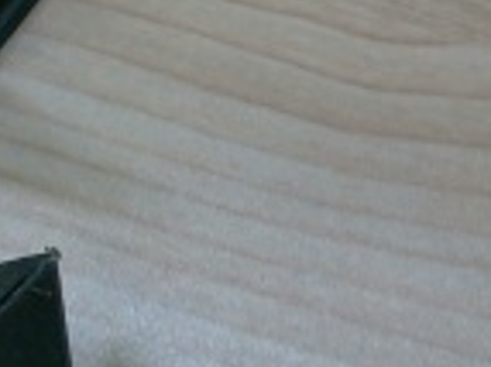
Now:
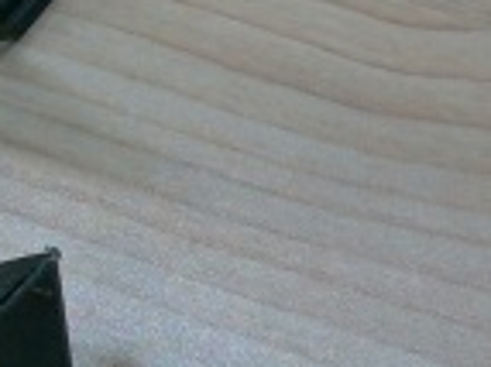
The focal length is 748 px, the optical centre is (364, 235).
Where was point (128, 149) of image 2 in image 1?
[101, 173]
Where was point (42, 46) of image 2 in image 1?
[13, 68]
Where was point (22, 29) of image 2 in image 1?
out of view
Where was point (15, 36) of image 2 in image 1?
out of view
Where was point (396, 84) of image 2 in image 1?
[373, 101]
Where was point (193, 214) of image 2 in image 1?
[168, 239]
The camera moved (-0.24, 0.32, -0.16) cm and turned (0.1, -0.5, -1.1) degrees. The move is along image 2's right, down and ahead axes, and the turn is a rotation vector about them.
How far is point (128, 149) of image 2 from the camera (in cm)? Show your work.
Same point in image 1: (101, 173)
Lens distortion: small
With the camera's turn undone = (101, 173) rotated by (-0.1, 0.5, 1.1) degrees = (110, 170)
Parallax in y = 170 - 149 = 21 px
Pixels from centre = 170 - 235 = -65 px
Depth = (focal length * move down - pixels from centre * move ahead) / parallax = (748 * 0.32 - (-65) * (-0.16)) / 21 = (239.36 - 10.4) / 21 = 228.96 / 21 = 10.9 cm
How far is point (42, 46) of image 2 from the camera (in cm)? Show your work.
Same point in image 1: (13, 68)
Lens distortion: small
With the camera's turn undone = (13, 68) rotated by (-0.1, 0.5, 1.1) degrees = (24, 63)
Parallax in x = 24 - 42 = -18 px
Pixels from centre = 24 - 364 = -340 px
Depth = (focal length * move right - pixels from centre * move ahead) / parallax = (748 * (-0.24) - (-340) * (-0.16)) / (-18) = (-179.52 - 54.4) / (-18) = -233.92 / (-18) = 13.0 cm
